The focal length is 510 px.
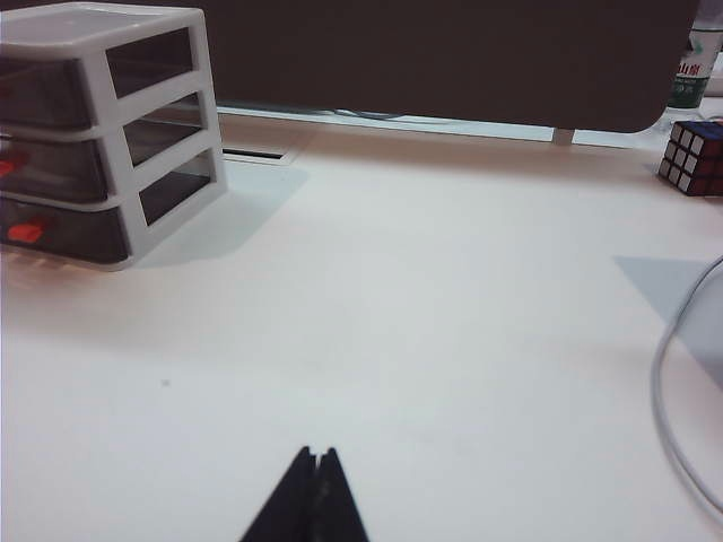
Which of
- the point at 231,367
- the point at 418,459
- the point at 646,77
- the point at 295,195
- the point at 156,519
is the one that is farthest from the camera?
the point at 646,77

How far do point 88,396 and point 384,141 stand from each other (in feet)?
1.493

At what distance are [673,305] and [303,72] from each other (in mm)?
485

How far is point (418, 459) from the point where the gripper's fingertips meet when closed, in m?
0.175

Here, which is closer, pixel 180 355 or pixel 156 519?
pixel 156 519

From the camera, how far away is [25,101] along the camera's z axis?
31.8cm

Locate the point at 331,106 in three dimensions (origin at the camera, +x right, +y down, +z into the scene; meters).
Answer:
(-0.047, -0.208, 0.658)

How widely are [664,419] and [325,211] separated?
311 mm

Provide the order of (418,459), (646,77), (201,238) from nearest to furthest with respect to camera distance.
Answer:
(418,459)
(201,238)
(646,77)

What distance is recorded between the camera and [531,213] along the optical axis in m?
0.486

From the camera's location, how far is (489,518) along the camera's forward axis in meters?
0.232

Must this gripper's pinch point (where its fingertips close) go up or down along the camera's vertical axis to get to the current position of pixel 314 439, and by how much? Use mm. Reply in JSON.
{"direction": "down", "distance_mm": 51}

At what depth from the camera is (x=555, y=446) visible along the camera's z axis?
26.7 cm

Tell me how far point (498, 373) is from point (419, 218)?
0.197m

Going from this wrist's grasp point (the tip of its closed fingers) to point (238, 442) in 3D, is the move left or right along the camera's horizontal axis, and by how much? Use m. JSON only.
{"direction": "left", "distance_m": 0.057}

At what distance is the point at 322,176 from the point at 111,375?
307 millimetres

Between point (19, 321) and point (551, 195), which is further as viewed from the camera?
point (551, 195)

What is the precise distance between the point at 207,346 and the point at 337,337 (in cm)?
8.1

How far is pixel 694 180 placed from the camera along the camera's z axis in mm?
522

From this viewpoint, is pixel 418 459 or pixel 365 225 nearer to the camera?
pixel 418 459

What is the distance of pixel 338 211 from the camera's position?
18.82 inches

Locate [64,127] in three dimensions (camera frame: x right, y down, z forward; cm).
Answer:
(-19.0, -8.9, 32.4)

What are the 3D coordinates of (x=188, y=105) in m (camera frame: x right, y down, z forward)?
(-0.151, -0.137, 0.432)

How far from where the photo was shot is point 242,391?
0.290m

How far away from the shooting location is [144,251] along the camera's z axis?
0.400 meters

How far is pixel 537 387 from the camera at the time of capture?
0.300 metres

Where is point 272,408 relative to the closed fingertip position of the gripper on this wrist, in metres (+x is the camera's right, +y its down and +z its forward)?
(-0.043, 0.039, 0.185)
